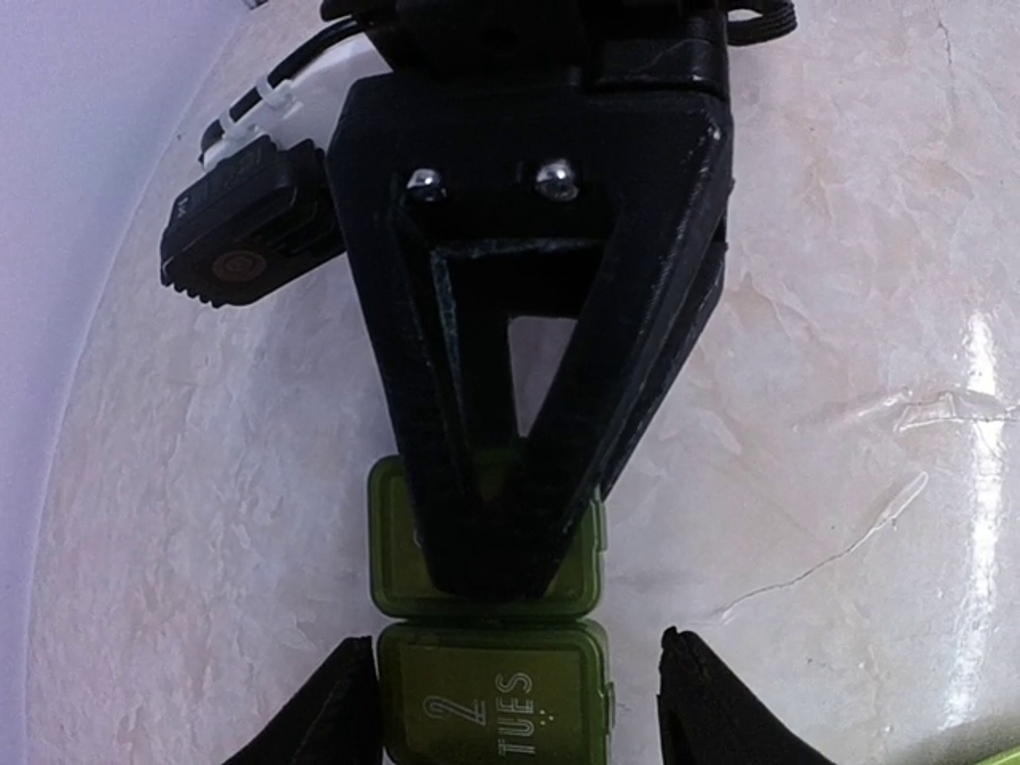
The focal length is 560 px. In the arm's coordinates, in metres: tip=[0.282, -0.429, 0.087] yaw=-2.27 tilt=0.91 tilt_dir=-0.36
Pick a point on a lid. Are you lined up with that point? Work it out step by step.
Lid: pixel (472, 697)
Going straight down, the gripper lands at: (518, 662)
Gap right in the picture ≈ -0.004 m
Gap up in the picture ≈ -0.005 m
Picture right, in the arm's axes = (cos(yaw), sin(yaw)) = (cos(-2.27), sin(-2.27)) = (-0.644, -0.765)
Picture up, in the arm's axes = (-sin(yaw), cos(yaw)) = (0.765, -0.644)
Move = gap right × picture right + gap up × picture up = -0.004 × (-0.644, -0.765) + (-0.005) × (0.765, -0.644) = (-0.001, 0.006) m
Target = tip + move = (0.282, -0.429) + (-0.001, 0.006) = (0.281, -0.423) m
Length of the move = √((-0.001)² + 0.006²) = 0.006 m
Lined up (within 0.02 m)? 0.006 < 0.02, so yes
